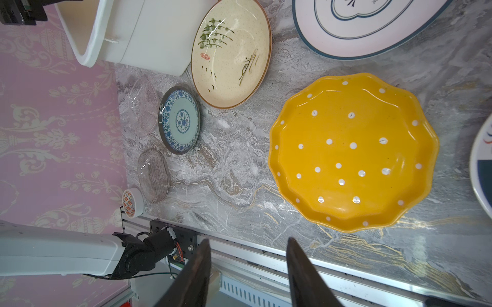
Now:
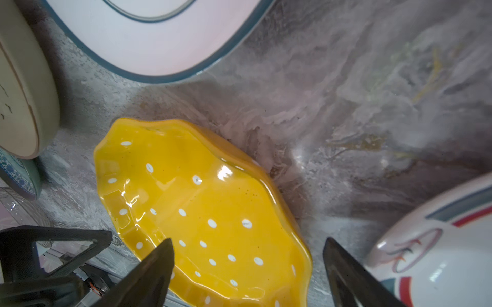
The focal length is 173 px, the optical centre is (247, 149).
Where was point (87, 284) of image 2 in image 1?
[174, 243]
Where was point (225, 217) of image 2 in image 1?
[364, 140]
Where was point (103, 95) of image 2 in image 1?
[292, 76]
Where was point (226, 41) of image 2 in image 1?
[399, 41]
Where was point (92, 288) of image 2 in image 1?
[178, 249]
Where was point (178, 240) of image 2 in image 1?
[312, 168]
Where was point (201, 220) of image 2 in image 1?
[341, 146]
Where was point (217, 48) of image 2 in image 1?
[393, 44]
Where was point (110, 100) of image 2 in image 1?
[295, 79]
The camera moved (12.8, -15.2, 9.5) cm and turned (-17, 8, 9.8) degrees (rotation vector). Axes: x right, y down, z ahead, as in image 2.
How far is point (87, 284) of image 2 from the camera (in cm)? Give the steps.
Match in image 1: (174, 243)
Lens distortion: small, but non-square pixels can throw off triangulation
Depth ≈ 39.1 cm
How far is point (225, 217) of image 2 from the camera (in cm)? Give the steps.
Match in image 1: (364, 140)
Lens distortion: small
With the camera's turn undone = (364, 140) rotated by (17, -8, -9.8) degrees = (331, 71)
Shift in y = 71 − 217 = -146 px
Pixels from centre = 71 − 149 = -78 px
Depth = (focal length × move down − pixels from centre × move ahead) / shift = (173 × (-15.2) − (-78) × 9.5) / (-146) = (-2629.6 − (-741)) / (-146) = -1888.6 / (-146) = 12.9 cm
